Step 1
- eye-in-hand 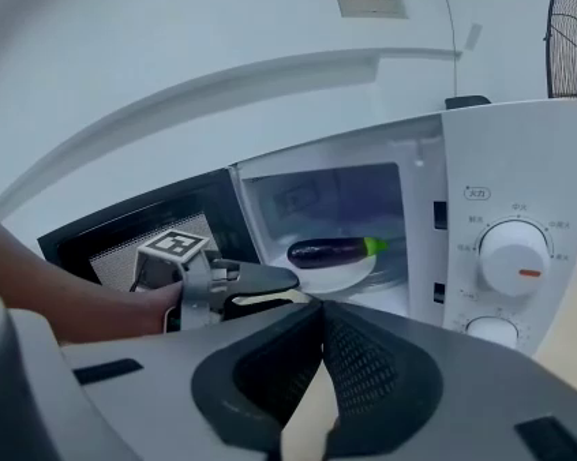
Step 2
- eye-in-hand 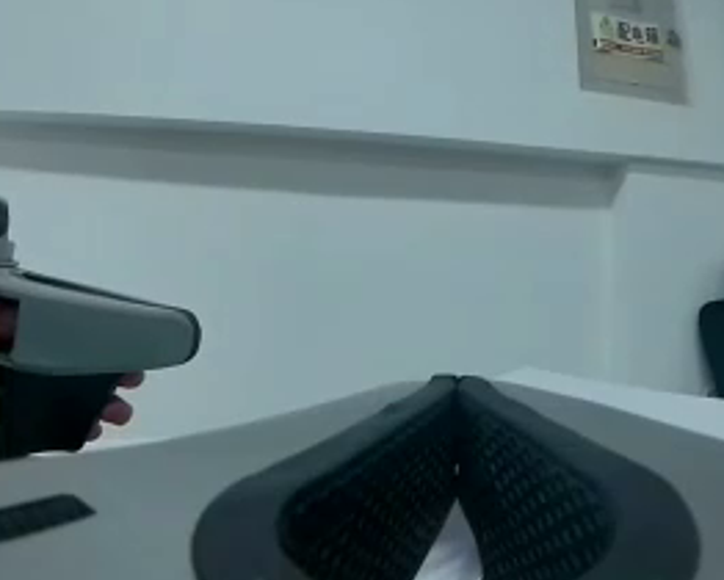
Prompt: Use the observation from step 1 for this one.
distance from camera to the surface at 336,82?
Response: 98.2 centimetres

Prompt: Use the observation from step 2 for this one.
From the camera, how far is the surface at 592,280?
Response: 123.6 centimetres

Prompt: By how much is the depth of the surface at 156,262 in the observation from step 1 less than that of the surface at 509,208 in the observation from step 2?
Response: 98.7 centimetres

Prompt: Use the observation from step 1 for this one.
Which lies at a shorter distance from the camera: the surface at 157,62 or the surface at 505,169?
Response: The surface at 505,169

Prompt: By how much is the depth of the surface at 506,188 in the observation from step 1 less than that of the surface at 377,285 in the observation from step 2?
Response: 117.2 centimetres

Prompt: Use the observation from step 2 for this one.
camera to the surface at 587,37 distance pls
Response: 104.2 centimetres

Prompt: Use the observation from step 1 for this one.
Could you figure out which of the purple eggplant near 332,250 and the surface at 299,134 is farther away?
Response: The surface at 299,134

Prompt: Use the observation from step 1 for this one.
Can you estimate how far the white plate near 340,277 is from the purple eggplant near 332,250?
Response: 4.3 centimetres

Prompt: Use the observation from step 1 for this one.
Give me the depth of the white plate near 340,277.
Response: 29.5 centimetres

